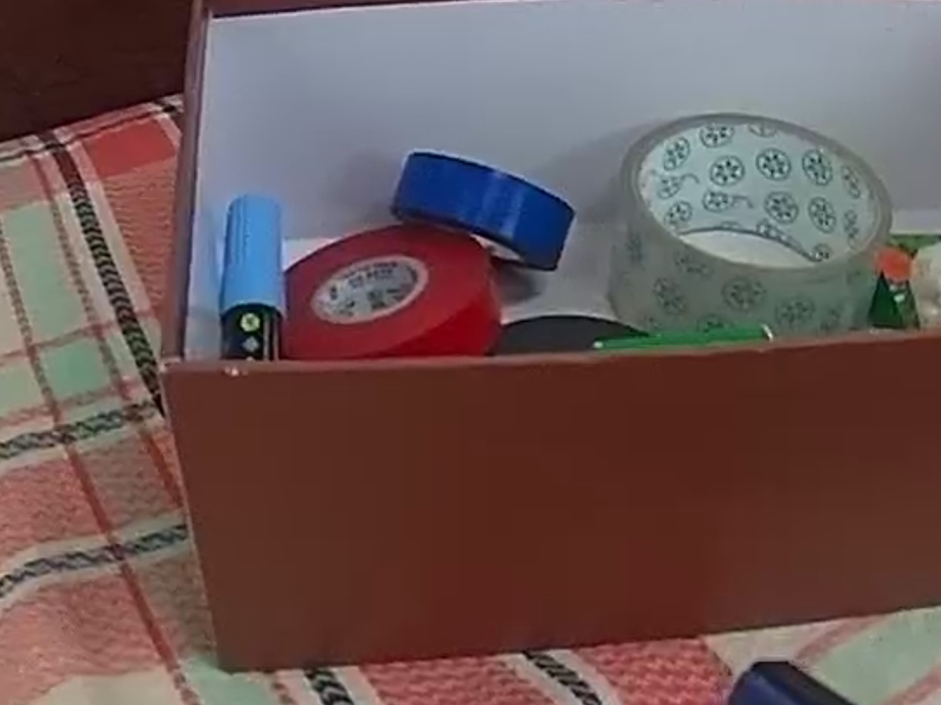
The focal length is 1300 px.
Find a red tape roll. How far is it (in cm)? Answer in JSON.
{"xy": [394, 297], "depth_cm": 36.7}
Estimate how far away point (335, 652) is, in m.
0.306
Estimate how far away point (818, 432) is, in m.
0.252
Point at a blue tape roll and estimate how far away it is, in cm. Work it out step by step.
Location: (484, 206)
Endpoints: (400, 175), (567, 238)
Span in the image = sqrt((567 - 400)**2 + (238 - 175)**2) = 178 px
Physical span ~ 5.4 cm
Depth = focal length * physical span / span in the image = 1300 * 5.4 / 178 = 39.4 cm
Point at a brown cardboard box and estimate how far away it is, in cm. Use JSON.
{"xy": [732, 504], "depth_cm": 26.9}
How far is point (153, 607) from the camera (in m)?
0.326
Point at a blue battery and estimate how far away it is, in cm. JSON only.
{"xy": [250, 276], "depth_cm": 35.7}
